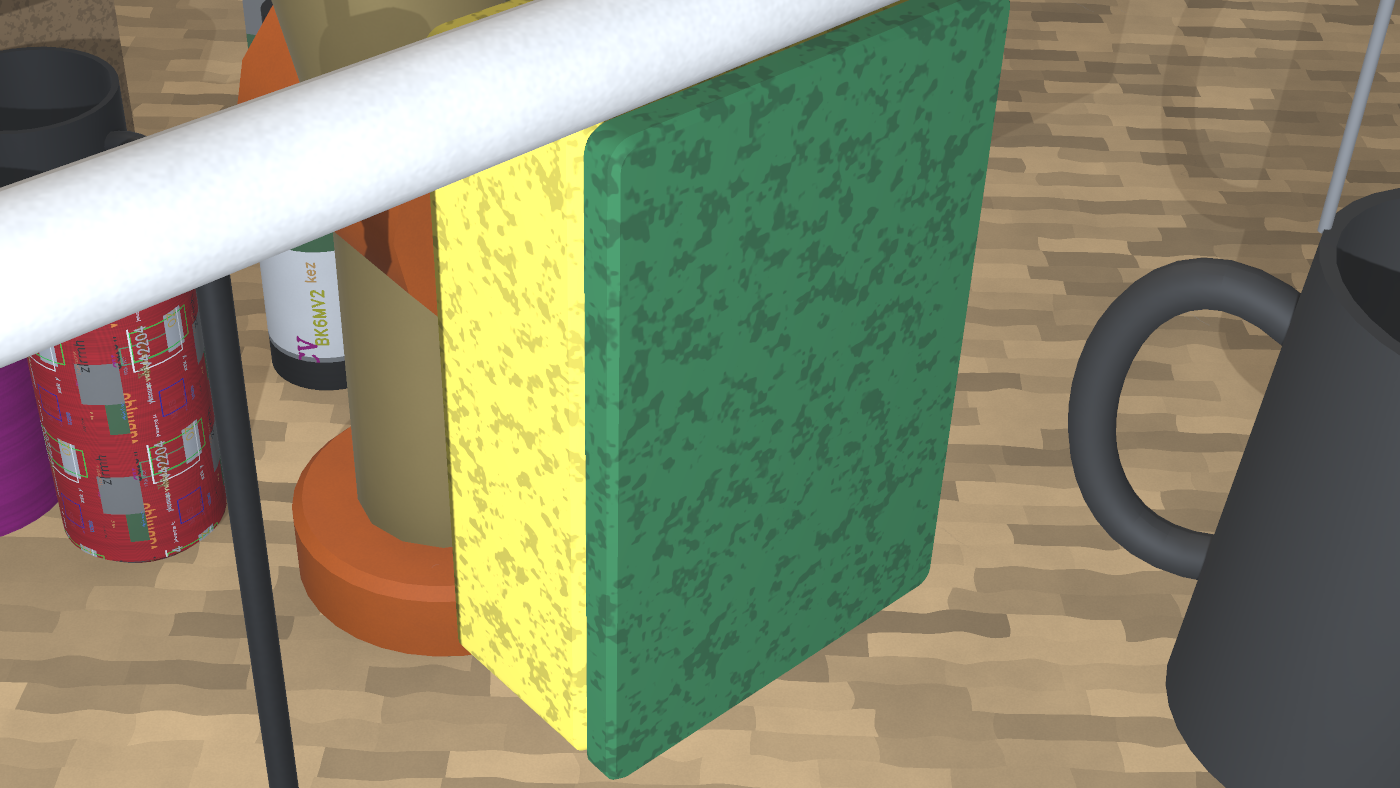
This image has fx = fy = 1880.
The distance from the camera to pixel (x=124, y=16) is 43.3 inches.
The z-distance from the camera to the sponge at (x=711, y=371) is 9.0 inches.
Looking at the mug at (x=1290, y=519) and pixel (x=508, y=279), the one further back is the mug at (x=1290, y=519).
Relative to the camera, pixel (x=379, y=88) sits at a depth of 6.6 inches.
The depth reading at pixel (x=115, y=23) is 35.8 inches.
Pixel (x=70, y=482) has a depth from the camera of 27.6 inches.
